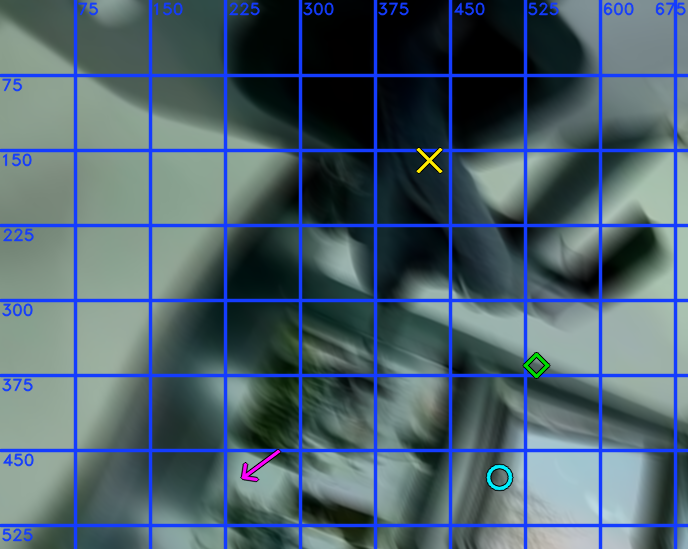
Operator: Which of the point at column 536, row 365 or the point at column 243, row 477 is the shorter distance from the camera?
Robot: the point at column 536, row 365
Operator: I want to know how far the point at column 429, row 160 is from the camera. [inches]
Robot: 2.7 inches
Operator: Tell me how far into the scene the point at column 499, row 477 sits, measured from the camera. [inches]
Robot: 13.6 inches
